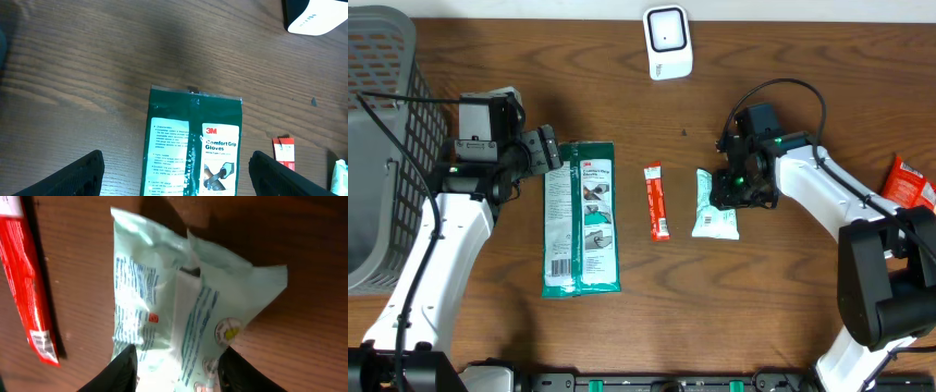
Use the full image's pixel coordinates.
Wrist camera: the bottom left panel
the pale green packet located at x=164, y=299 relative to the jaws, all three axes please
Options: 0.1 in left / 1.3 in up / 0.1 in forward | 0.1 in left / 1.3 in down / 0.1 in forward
0.1 in left / 1.3 in up / 0.1 in forward
